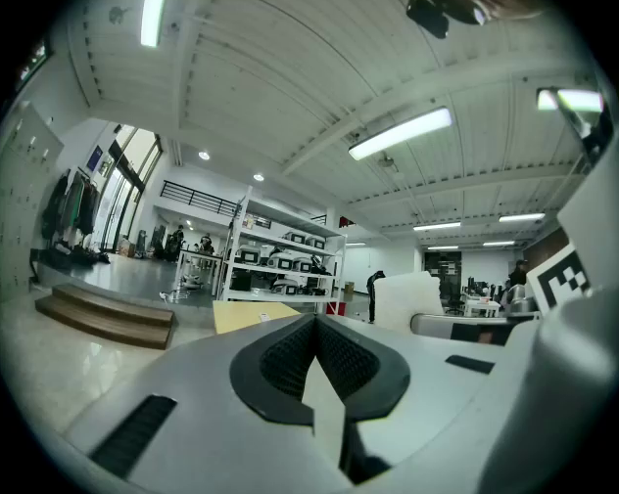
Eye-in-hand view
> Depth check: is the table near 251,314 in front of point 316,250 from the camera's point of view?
yes
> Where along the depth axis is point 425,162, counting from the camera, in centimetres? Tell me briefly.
Point 425,162 sits 173.6 centimetres from the camera.
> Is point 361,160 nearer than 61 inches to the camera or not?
no
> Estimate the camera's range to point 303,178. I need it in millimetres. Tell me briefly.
Along the camera's viewing axis, point 303,178 is 2777 millimetres out.
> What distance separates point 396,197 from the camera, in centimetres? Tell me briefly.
Along the camera's viewing axis, point 396,197 is 266.9 centimetres out.
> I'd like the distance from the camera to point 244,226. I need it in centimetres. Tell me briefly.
The camera is separated from point 244,226 by 167.1 centimetres.
